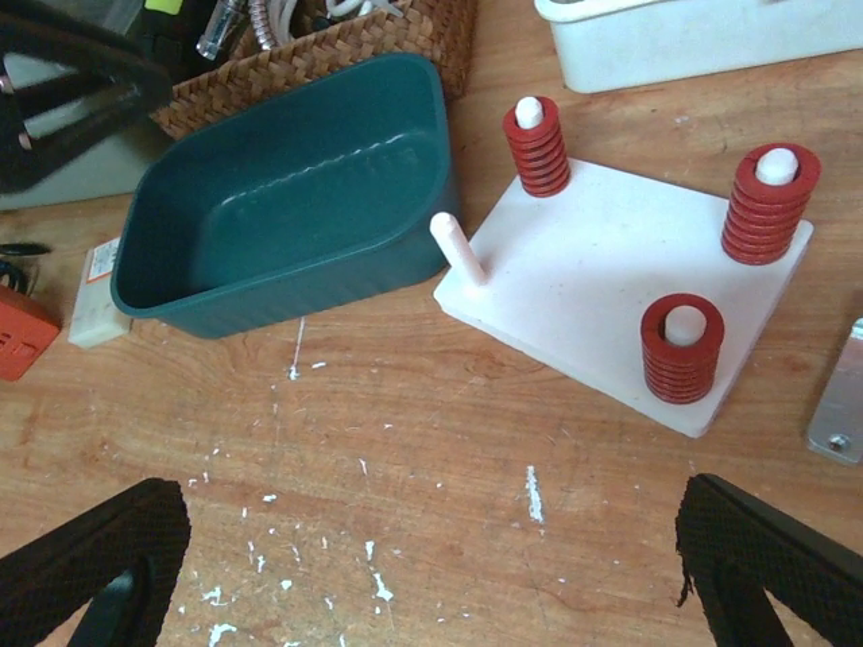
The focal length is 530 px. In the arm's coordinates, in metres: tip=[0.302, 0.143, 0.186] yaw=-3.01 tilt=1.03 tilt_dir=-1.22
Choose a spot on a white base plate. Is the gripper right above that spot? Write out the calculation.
White base plate: pixel (576, 262)
Spot straight below the gripper: (565, 574)
Offset right in the image ≈ 0.027 m
Offset up in the image ≈ 0.155 m
Image right, in the arm's axes = (cos(yaw), sin(yaw)) = (cos(-3.01), sin(-3.01)) = (-0.991, -0.131)
Image up, in the arm's axes = (-sin(yaw), cos(yaw)) = (0.131, -0.991)
Move = offset right × image right + offset up × image up = 0.027 × (-0.991, -0.131) + 0.155 × (0.131, -0.991) = (-0.006, -0.157) m
New position = tip + move = (0.302, 0.143) + (-0.006, -0.157) = (0.296, -0.014) m
Length of the move = √((-0.006)² + (-0.157)²) = 0.157 m
Lined up (within 0.02 m)? 0.157 ≥ 0.02, so no
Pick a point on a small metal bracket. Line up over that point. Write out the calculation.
Small metal bracket: pixel (838, 421)
Spot straight below the gripper: (565, 574)
Offset right in the image ≈ 0.120 m
Offset up in the image ≈ 0.055 m
Image right, in the arm's axes = (cos(yaw), sin(yaw)) = (cos(-3.01), sin(-3.01)) = (-0.991, -0.131)
Image up, in the arm's axes = (-sin(yaw), cos(yaw)) = (0.131, -0.991)
Move = offset right × image right + offset up × image up = 0.120 × (-0.991, -0.131) + 0.055 × (0.131, -0.991) = (-0.112, -0.070) m
New position = tip + move = (0.302, 0.143) + (-0.112, -0.070) = (0.190, 0.073) m
Length of the move = √((-0.112)² + (-0.070)²) = 0.132 m
Lined up before moving (within 0.02 m)? 0.132 ≥ 0.02, so no
